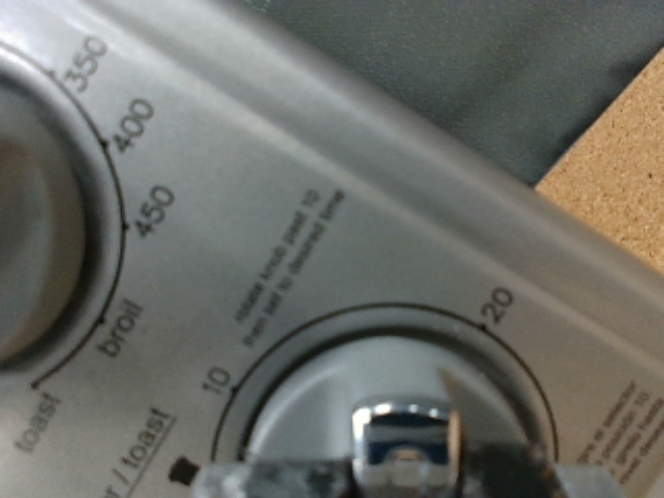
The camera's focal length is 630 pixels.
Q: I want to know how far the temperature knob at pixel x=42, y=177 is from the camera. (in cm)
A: 6.6
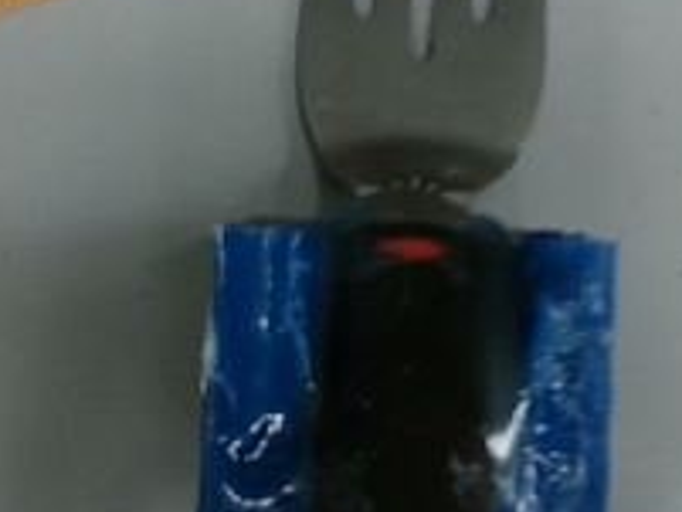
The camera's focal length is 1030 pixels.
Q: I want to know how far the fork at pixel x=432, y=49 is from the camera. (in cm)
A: 18.1
